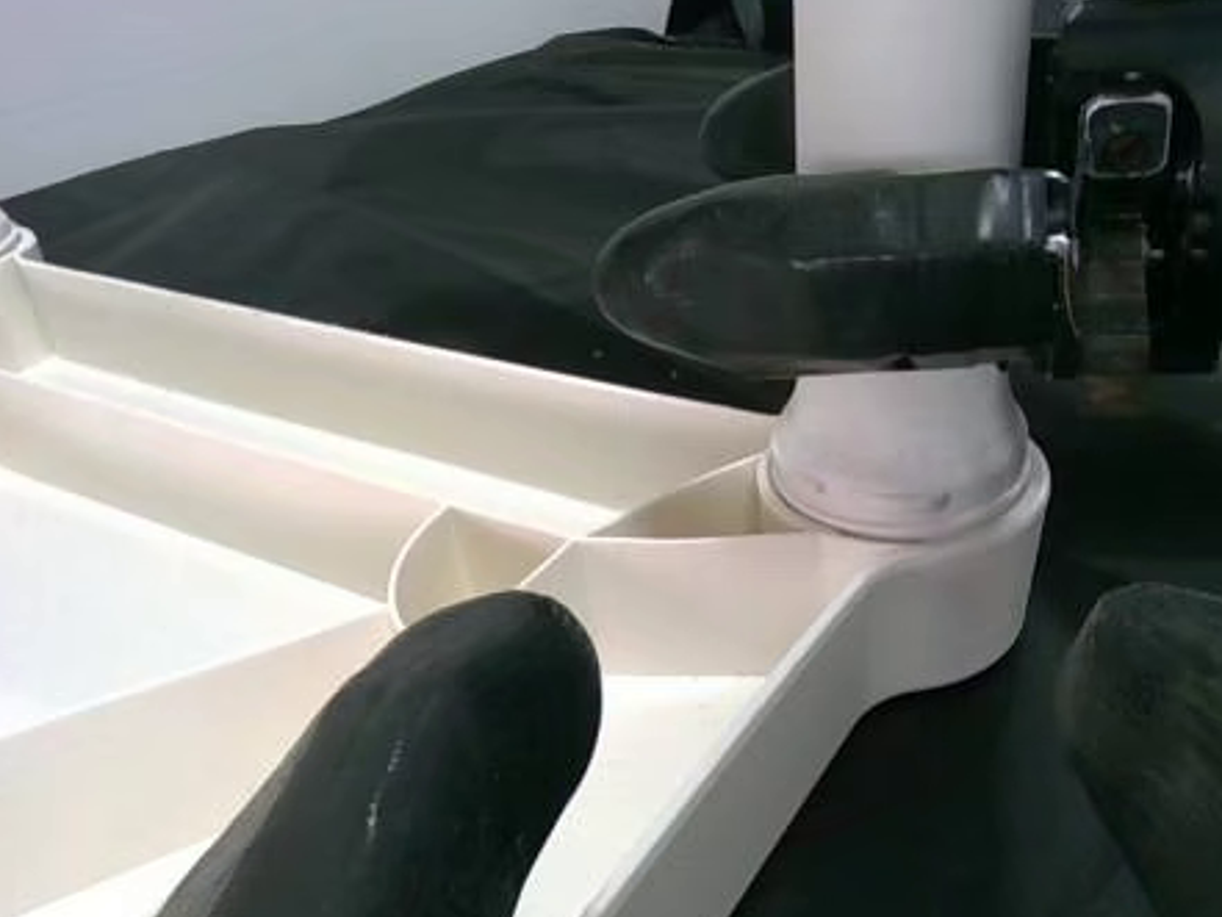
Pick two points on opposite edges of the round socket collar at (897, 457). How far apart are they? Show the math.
Physical span ≈ 4.9 cm
Edges: (767, 466), (1030, 448)
Span in the image = √((1030 − 767)² + (466 − 448)²) = 264 px
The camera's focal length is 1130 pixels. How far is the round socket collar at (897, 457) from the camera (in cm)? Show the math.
Distance from the camera = focal length × physical span ÷ span in the image = 1130 × 4.9 ÷ 264 = 21.0 cm
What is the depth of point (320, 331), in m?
0.28
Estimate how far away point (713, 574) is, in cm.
20.9
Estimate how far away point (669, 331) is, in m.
0.17
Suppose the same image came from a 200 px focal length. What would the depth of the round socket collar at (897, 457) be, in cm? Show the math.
Distance from the camera = focal length × physical span ÷ span in the image = 200 × 4.9 ÷ 264 = 3.7 cm
